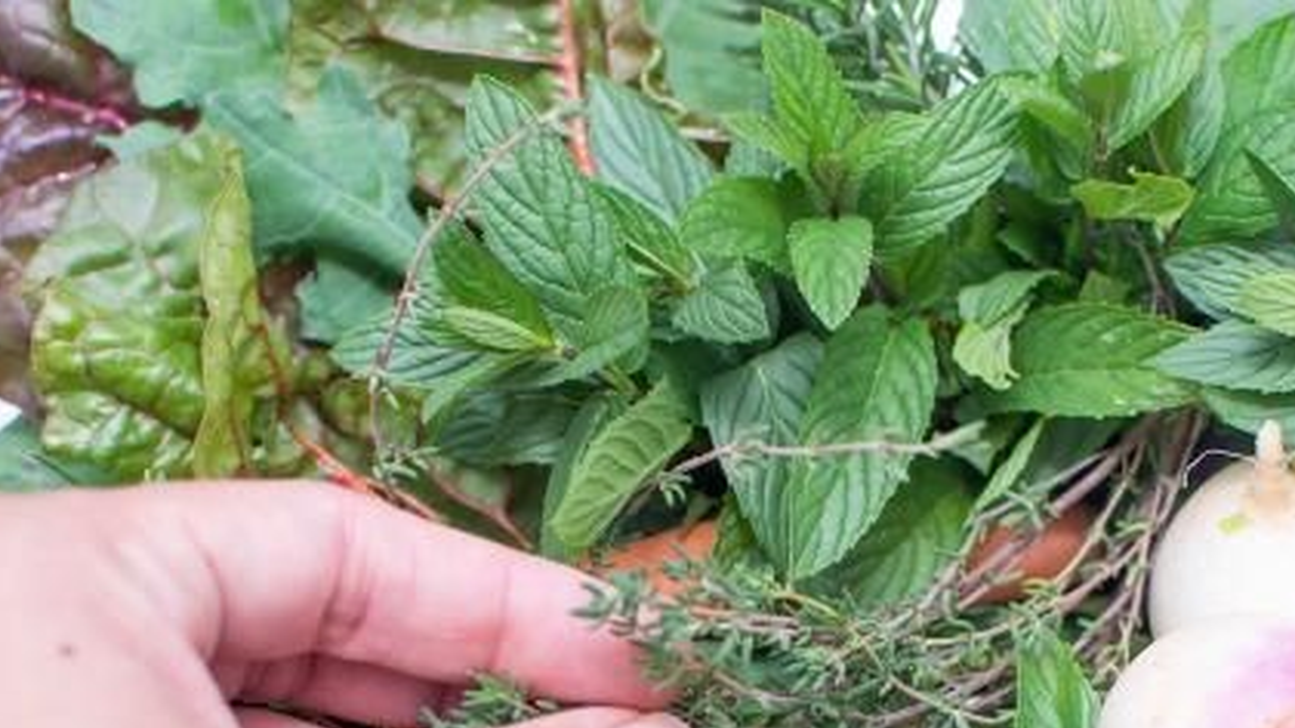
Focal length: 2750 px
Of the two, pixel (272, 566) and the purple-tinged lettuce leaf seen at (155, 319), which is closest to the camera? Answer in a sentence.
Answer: Of the purple-tinged lettuce leaf seen at (155, 319) and pixel (272, 566), the one nearer the lens is pixel (272, 566).
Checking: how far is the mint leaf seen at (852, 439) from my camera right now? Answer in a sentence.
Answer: The mint leaf seen at (852, 439) sits 13.7 inches from the camera.
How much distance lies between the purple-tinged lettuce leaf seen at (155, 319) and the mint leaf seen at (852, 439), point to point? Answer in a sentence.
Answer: The actual distance between the purple-tinged lettuce leaf seen at (155, 319) and the mint leaf seen at (852, 439) is close to 4.0 inches.
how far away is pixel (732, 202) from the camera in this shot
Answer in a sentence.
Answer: The estimated depth of pixel (732, 202) from the camera is 13.7 inches.
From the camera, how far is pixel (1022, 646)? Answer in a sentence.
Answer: The photo places pixel (1022, 646) at a depth of 13.8 inches.
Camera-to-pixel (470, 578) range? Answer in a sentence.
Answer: The scene depth at pixel (470, 578) is 13.5 inches.
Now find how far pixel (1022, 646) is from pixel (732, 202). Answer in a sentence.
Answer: In the real scene, pixel (732, 202) and pixel (1022, 646) are separated by 2.6 inches, point to point.
